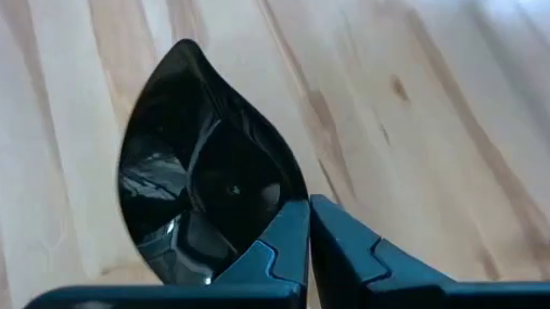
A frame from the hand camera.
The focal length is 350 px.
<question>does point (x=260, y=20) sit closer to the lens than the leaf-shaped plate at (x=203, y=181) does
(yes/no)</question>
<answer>no</answer>
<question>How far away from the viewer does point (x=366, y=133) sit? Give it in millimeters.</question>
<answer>around 266 mm</answer>
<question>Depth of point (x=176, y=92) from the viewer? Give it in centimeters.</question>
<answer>around 12.6 cm</answer>
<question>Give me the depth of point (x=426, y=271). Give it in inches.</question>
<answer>around 2.4 in</answer>
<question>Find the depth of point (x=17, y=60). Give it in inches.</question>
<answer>around 10.9 in</answer>
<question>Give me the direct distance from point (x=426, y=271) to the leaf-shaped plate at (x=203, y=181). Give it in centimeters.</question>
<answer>around 9.3 cm</answer>
